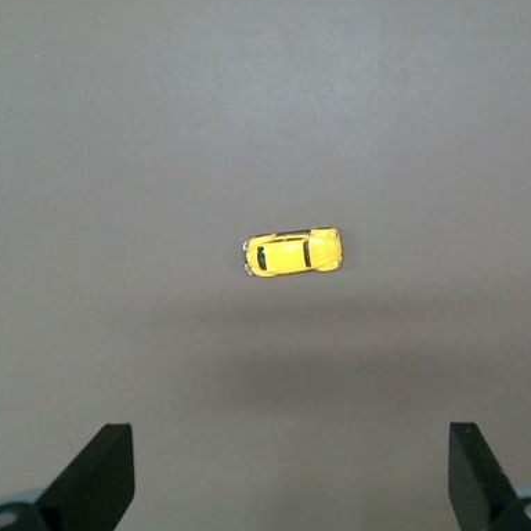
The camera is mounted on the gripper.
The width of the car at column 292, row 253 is 1.7 inches.
